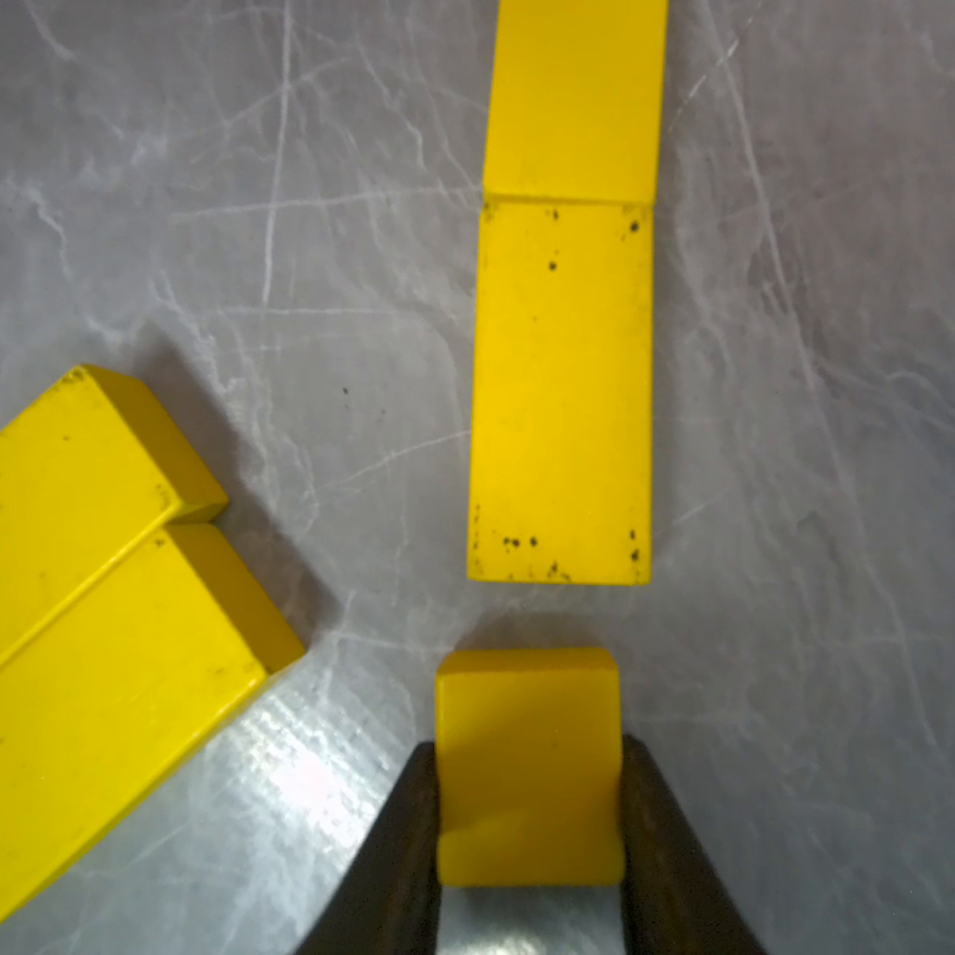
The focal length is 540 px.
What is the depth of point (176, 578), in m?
0.09
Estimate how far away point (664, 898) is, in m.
0.06
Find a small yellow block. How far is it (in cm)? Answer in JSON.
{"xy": [574, 121], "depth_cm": 9.7}
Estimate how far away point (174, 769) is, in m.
0.09
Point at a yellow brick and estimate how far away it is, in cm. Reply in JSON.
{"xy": [17, 784], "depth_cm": 8.8}
